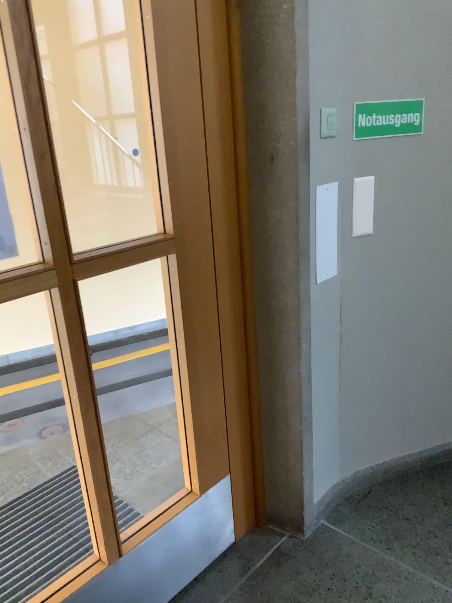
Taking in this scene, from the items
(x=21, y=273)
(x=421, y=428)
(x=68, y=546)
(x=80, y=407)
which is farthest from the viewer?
(x=421, y=428)

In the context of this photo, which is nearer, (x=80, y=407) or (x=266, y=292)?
(x=80, y=407)

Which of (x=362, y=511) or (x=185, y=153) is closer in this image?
(x=185, y=153)

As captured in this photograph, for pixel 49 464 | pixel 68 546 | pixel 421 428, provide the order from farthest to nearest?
1. pixel 49 464
2. pixel 421 428
3. pixel 68 546

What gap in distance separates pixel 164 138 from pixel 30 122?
1.22ft

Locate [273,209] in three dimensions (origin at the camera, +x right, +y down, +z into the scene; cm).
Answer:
(15, -27, 156)

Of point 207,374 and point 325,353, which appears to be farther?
point 325,353

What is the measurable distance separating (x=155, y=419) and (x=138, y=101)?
74.0 inches

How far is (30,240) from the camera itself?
1.14 meters

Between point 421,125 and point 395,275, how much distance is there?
0.56m

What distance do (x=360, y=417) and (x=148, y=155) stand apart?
54.7 inches

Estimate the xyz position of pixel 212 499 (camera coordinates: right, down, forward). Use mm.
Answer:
(-46, 725, 1782)

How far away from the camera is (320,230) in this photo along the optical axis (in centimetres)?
173

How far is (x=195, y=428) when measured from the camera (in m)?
1.65

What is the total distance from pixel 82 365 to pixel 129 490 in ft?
3.66

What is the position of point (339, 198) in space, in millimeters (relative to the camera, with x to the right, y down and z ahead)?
(395, -336, 1741)

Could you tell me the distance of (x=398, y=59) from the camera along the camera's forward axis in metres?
1.70

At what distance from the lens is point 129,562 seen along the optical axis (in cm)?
152

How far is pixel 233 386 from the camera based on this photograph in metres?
1.75

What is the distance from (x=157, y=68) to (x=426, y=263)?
4.21 ft

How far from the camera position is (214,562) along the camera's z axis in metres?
1.84

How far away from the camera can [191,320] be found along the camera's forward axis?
5.10ft

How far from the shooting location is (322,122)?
1615 mm
